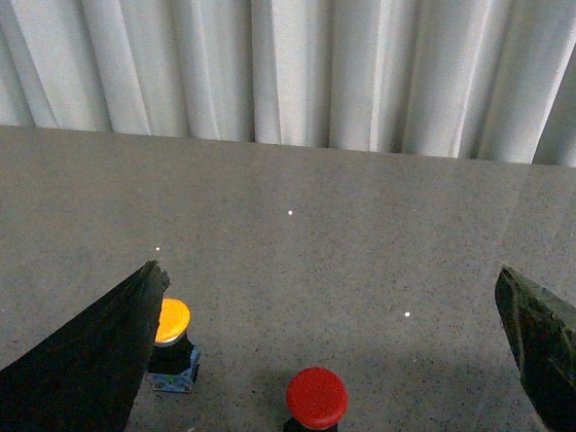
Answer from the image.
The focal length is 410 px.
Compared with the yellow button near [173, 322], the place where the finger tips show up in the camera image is higher.
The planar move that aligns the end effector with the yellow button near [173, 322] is 9 cm to the left and 17 cm down.
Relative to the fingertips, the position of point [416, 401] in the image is lower.
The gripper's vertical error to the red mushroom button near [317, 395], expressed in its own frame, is 17 cm down.
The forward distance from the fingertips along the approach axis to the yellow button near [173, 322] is 14 cm.
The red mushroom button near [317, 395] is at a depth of 26 cm.
